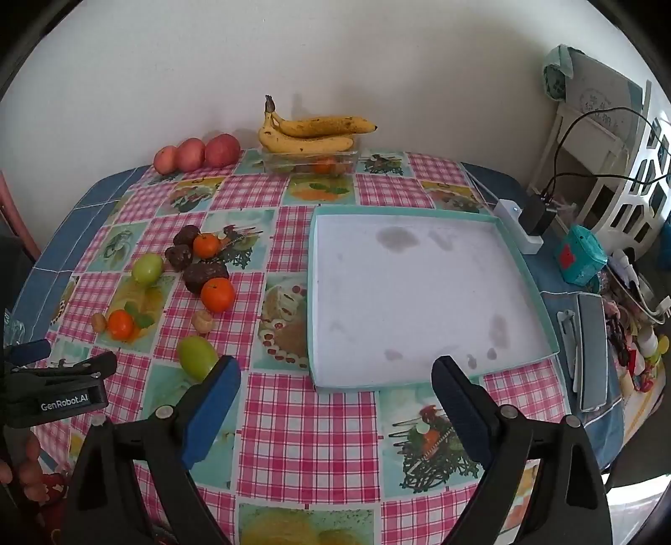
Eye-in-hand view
Estimate the camera's range to the point at [288, 81]. [centimetres] A rough figure will do. Tell me briefly.

Close to 41 centimeters.

What depth would a depth sensor at the camera report for the point at [222, 403] in centimetres? A rough figure will do. Tell me briefly.

Around 8 centimeters.

How far is the point at [514, 212] from where the picture was taken in centimetres? A rough figure will do. Answer in a sentence.

The point at [514, 212] sits about 37 centimeters away.

Depth to the point at [412, 265], please. [centimetres] A rough figure will do. Tell me briefly.

About 31 centimeters from the camera.

How far from the point at [222, 403] is the point at [122, 233] in centimetres? A rough figure will do. Answer in a sentence.

It's about 47 centimeters.

Which has the larger distance to the camera, the point at [380, 354] or the point at [122, 233]? Tell me briefly.

Looks like the point at [122, 233].

Tell me the distance between the camera and the point at [219, 168]. [centimetres] A rough figure will do. Answer in a sentence.

The depth is 47 centimeters.

